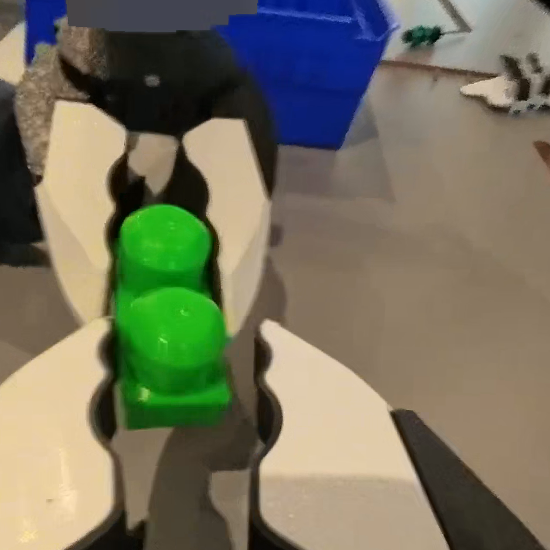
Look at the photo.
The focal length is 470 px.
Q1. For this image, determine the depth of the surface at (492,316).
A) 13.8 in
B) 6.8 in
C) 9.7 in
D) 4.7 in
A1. A)

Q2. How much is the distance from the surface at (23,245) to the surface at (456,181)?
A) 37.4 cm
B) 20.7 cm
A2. A)

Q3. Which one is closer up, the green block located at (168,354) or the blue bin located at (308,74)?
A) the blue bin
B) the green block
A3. B)

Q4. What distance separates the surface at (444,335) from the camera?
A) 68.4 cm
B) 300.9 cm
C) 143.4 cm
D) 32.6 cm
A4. D)

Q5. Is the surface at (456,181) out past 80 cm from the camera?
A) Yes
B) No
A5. B)

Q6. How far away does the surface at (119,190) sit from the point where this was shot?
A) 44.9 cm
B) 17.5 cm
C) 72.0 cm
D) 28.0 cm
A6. B)

